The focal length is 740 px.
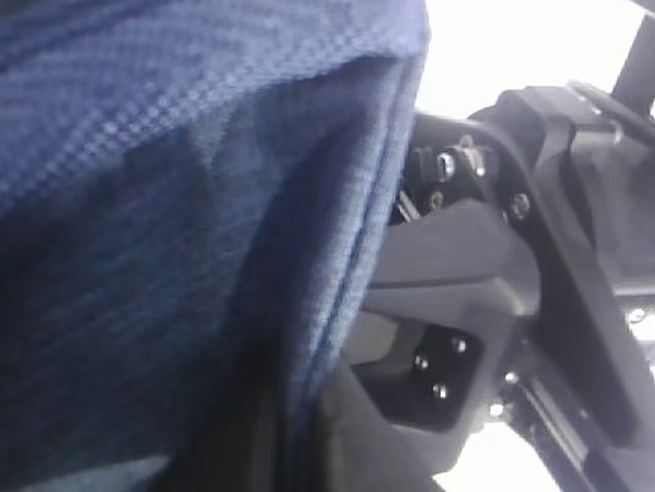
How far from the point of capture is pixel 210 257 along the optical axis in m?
0.108

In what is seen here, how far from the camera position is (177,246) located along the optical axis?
0.106m

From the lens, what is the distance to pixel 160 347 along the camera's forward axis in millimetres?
111

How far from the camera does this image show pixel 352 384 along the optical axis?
10.4cm

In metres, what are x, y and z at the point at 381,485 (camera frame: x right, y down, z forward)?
(0.005, 0.025, 0.080)

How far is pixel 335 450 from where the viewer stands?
8.7cm

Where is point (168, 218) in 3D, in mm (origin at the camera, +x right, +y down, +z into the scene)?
(-23, -4, 104)

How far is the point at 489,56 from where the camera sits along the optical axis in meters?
0.606

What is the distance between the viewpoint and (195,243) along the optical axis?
0.350 ft

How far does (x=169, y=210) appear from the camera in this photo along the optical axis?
0.104 m

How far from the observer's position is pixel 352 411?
96 mm
